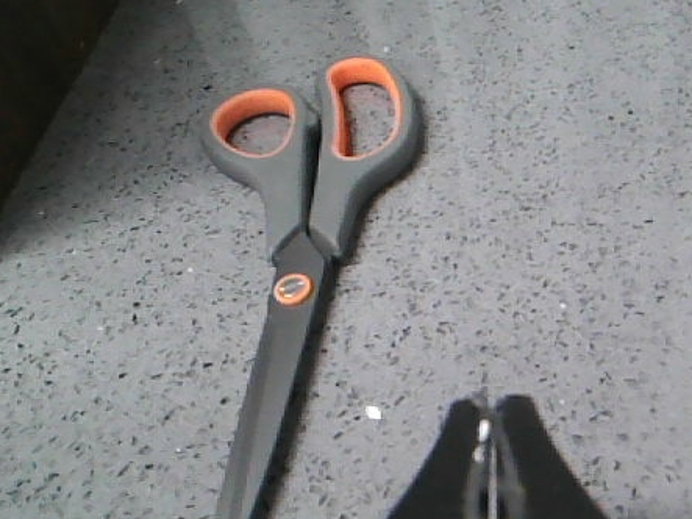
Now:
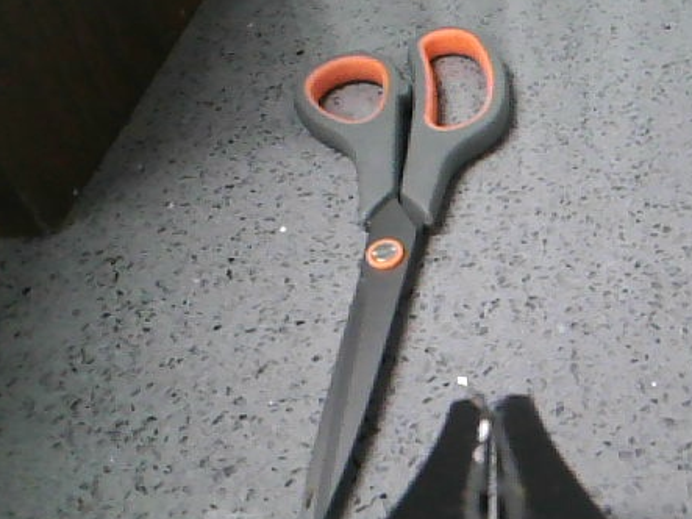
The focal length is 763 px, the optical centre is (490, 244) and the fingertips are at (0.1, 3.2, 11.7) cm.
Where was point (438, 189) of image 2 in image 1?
[346, 220]
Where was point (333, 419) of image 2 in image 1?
[241, 462]
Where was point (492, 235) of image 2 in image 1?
[403, 262]
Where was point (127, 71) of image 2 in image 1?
[27, 109]
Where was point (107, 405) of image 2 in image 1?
[7, 464]
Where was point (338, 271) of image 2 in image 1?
[247, 309]
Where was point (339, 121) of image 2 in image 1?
[246, 155]
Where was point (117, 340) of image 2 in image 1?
[18, 395]
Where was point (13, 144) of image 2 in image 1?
out of view
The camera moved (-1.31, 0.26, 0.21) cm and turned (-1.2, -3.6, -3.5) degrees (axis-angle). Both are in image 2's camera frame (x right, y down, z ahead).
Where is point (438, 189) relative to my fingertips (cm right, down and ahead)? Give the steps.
Match in image 1: (346, 220)
Lens distortion: small
Without the rotation = (346, 220) rotated by (1.2, 3.6, 3.5) degrees = (397, 197)
Parallax in x = 397 - 438 = -41 px
Pixels from centre = 397 - 490 = -93 px
Depth = (focal length * move right - pixels from centre * move ahead) / parallax = (763 * (-1.31) - (-93) * 0.21) / (-41) = (-999.53 - (-19.53)) / (-41) = -980 / (-41) = 23.9 cm
Right of the camera = (x - centre x) * depth / focal length = (438 - 490) * 23.9 / 763 = -1.6 cm
Down from the camera = (y - centre y) * depth / focal length = (189 - 244) * 23.9 / 763 = -1.7 cm
From the fingertips = (right, down, depth) - fingertips = (-1.6, -1.7, 23.9) - (0.1, 3.2, 11.7) = (-1.7, -4.9, 12.2) cm
Is that point where the fingertips would close? no
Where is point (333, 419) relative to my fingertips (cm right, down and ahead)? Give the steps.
Match in image 1: (241, 462)
Lens distortion: small
Without the rotation = (241, 462) rotated by (1.2, 3.6, 3.5) degrees = (282, 427)
Parallax in x = 282 - 333 = -51 px
Pixels from centre = 282 - 490 = -208 px
Depth = (focal length * move right - pixels from centre * move ahead) / parallax = (763 * (-1.31) - (-208) * 0.21) / (-51) = (-999.53 - (-43.68)) / (-51) = -955.85 / (-51) = 18.7 cm
Right of the camera = (x - centre x) * depth / focal length = (333 - 490) * 18.7 / 763 = -3.8 cm
Down from the camera = (y - centre y) * depth / focal length = (419 - 244) * 18.7 / 763 = 4.3 cm
From the fingertips = (right, down, depth) - fingertips = (-3.8, 4.3, 18.7) - (0.1, 3.2, 11.7) = (-3.9, 1.1, 7.0) cm
Is that point where the fingertips would close? no
